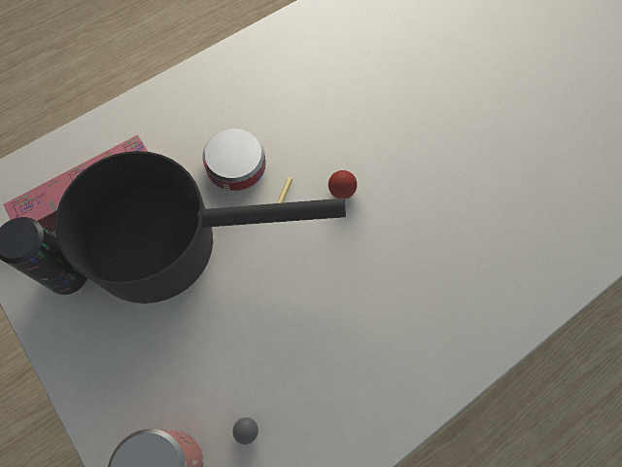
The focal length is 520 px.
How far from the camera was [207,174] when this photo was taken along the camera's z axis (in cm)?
72.5

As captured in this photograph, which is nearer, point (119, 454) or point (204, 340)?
point (119, 454)

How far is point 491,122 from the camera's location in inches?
30.49

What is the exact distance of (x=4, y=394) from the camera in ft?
3.90

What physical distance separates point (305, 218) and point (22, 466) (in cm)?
97.9

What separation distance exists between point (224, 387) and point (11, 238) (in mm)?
289

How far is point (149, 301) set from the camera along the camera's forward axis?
2.142 feet

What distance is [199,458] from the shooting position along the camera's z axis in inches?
22.49

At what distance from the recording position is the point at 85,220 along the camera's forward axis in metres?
0.67

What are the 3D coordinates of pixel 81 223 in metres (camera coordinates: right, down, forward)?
(-0.292, -0.013, 0.659)

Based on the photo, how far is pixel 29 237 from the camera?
21.67 inches

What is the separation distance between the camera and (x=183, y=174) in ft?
2.11

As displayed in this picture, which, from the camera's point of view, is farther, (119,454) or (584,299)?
(584,299)

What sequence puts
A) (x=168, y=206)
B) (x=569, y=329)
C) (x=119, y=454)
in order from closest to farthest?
(x=119, y=454) → (x=168, y=206) → (x=569, y=329)

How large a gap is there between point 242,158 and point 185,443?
0.36 m

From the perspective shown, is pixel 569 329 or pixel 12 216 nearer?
pixel 12 216

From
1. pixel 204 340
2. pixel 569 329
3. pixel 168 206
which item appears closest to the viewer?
pixel 204 340

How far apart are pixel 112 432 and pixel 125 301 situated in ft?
0.51

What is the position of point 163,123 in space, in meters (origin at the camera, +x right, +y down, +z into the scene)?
(-0.217, -0.162, 0.764)

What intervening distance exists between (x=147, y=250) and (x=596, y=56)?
748 mm

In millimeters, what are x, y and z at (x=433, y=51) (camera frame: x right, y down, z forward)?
(195, -289, 823)

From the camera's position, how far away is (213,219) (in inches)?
23.79

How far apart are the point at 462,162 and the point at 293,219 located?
296mm
